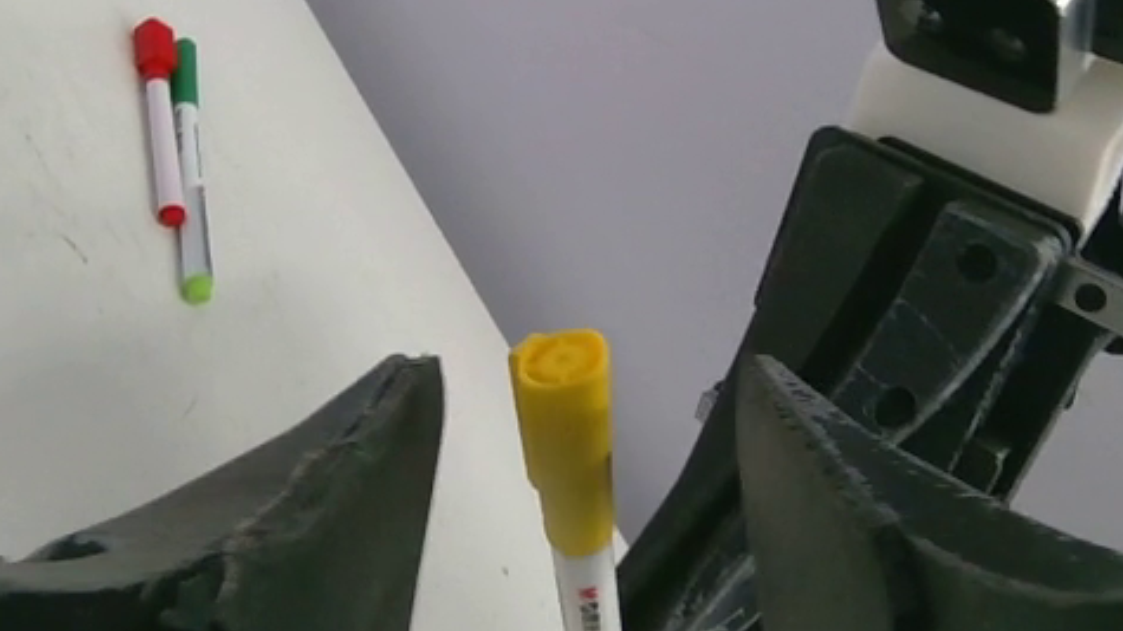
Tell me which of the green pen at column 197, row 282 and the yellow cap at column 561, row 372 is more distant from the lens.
green pen
